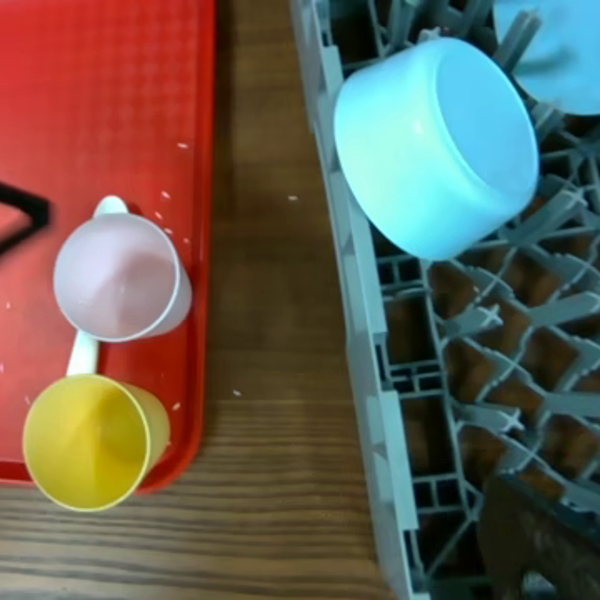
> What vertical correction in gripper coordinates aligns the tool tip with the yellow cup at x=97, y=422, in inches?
down 6.5 inches
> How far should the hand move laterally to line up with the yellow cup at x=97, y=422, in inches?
left 3.7 inches
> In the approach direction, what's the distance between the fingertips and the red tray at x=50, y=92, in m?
approx. 0.393 metres
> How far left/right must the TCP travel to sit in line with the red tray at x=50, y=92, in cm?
left 14.6 centimetres
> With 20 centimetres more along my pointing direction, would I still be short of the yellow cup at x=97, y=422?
yep
